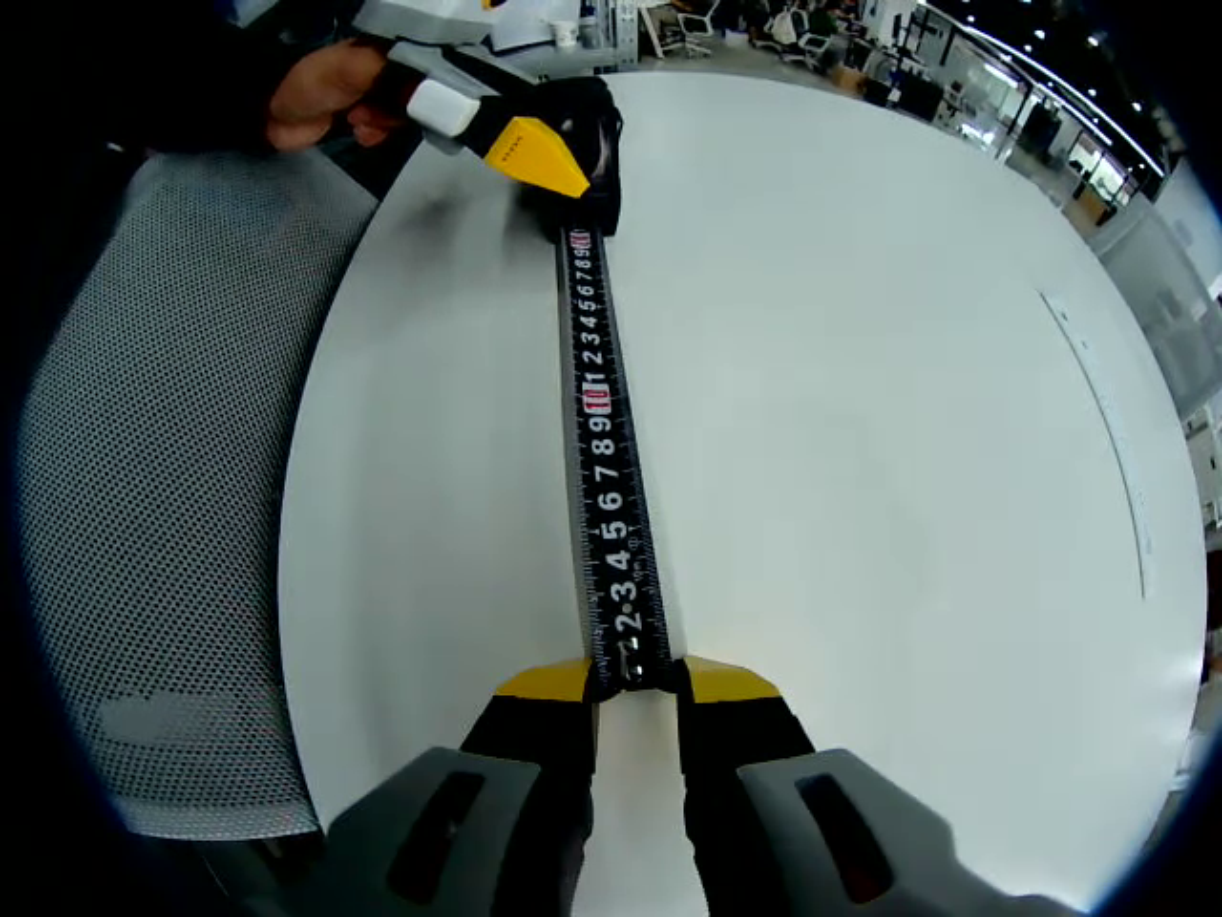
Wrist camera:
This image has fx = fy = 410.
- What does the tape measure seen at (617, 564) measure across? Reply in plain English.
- roughly 2.3cm
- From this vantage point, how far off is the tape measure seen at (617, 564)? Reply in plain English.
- About 12.0cm from the camera.
